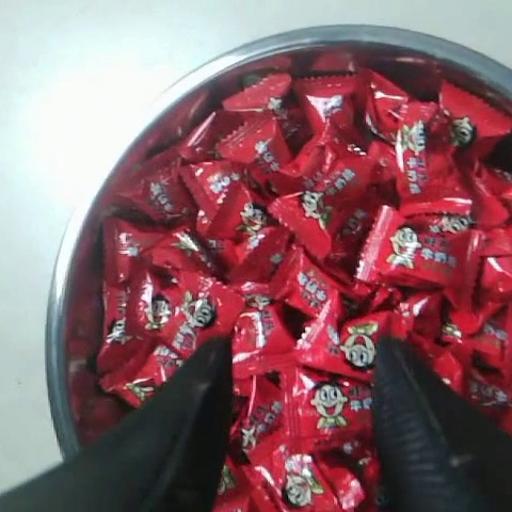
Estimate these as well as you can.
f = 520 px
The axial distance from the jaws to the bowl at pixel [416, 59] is 109 millimetres.
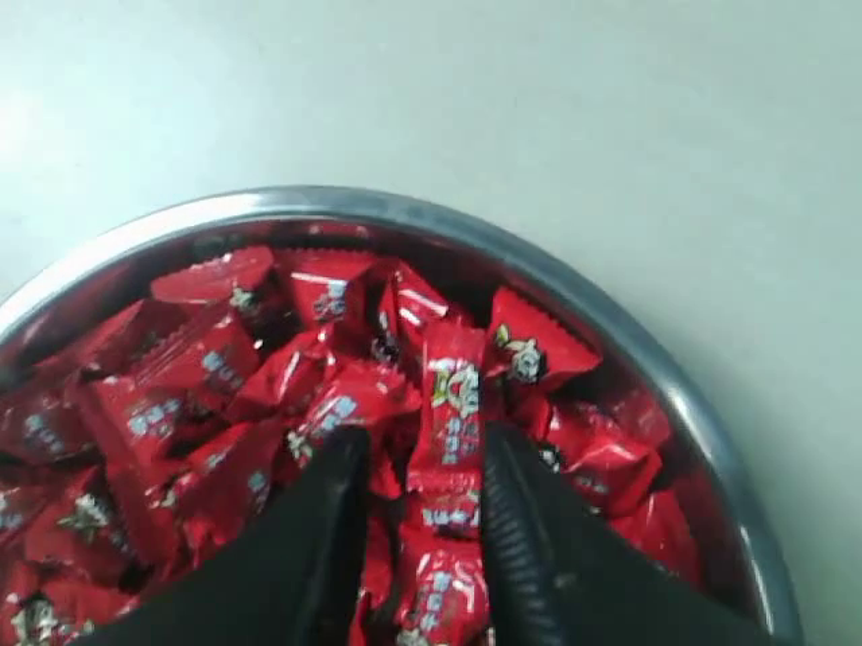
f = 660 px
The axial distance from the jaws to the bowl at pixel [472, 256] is 54 millimetres.
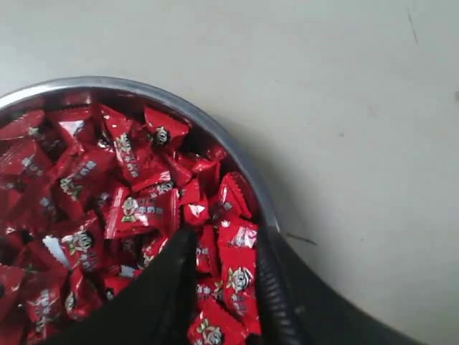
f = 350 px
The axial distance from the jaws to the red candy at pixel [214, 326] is 52 millimetres.
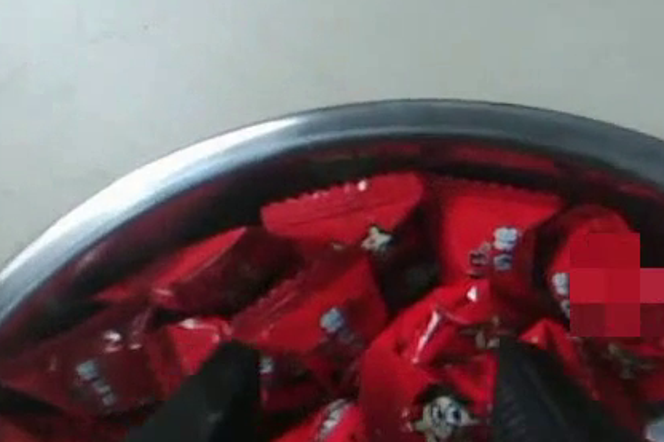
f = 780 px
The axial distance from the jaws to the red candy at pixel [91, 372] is 35 millimetres.
